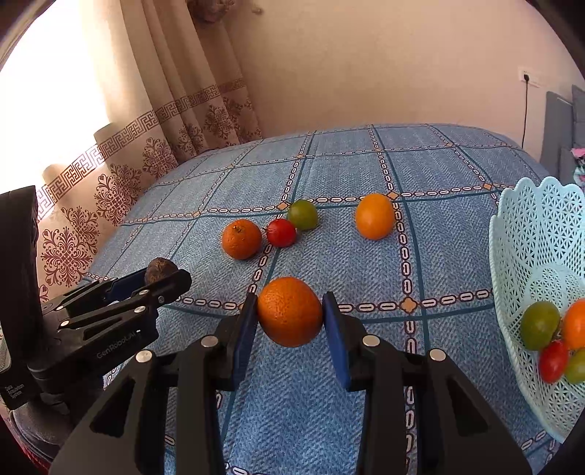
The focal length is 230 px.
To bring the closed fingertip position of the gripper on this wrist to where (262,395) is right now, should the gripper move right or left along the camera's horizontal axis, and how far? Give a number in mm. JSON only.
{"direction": "left", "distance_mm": 19}

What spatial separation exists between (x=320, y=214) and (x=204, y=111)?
0.713 meters

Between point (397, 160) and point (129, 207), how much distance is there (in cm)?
54.6

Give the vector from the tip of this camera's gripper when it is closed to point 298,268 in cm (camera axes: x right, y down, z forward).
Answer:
(0.6, -1.3, 6.2)

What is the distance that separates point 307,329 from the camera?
106 millimetres

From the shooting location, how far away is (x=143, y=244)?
280 millimetres

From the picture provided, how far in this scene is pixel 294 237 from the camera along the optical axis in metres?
0.209

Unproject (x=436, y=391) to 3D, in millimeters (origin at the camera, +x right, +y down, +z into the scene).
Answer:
(45, 46, 47)

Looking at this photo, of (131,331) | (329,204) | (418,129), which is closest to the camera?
(131,331)

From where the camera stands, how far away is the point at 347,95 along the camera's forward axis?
0.865m

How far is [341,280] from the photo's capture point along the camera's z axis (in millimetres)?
172

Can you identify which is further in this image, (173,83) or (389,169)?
(173,83)

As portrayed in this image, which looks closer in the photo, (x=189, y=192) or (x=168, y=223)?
(x=168, y=223)

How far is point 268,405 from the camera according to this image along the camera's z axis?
11.5 centimetres

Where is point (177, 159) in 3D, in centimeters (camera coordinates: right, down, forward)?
(-34.8, -25.2, 59.9)

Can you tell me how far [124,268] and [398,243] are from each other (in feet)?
1.105

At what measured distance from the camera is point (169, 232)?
11.10 inches

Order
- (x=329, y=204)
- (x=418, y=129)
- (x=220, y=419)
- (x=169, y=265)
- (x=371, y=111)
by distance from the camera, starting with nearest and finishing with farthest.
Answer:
1. (x=220, y=419)
2. (x=169, y=265)
3. (x=329, y=204)
4. (x=418, y=129)
5. (x=371, y=111)

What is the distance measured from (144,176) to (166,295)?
578 millimetres

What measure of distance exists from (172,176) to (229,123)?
397 mm

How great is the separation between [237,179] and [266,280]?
0.199 m

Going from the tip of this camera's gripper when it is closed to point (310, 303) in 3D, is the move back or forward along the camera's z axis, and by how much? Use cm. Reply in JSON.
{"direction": "back", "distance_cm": 1.9}

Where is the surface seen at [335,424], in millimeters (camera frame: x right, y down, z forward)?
(27, 107, 98)

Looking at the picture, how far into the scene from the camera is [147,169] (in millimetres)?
531

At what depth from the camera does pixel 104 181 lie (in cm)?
35.0

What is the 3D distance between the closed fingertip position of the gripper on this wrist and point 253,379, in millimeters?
62
